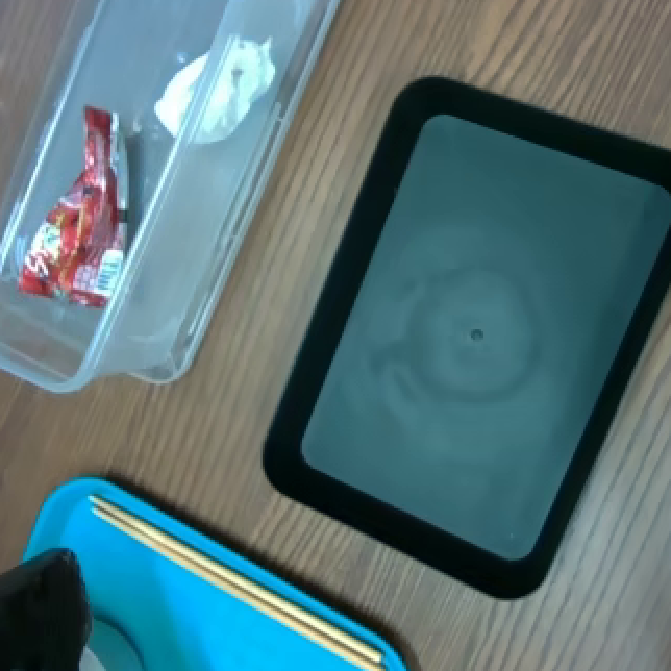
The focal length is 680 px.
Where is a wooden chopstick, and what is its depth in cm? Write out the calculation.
Pixel: (265, 601)
Endpoints: (92, 506), (384, 667)
Size in the image = sqrt((384 - 92)**2 + (667 - 506)**2) = 333 px
Actual size ~ 23.9 cm
Distance = focal length * actual size / size in the image = 680 * 23.9 / 333 = 48.8 cm
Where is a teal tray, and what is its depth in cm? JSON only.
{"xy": [232, 665], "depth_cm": 47.1}
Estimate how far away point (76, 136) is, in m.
0.493
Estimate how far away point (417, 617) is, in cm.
44.3
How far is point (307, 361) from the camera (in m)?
0.455
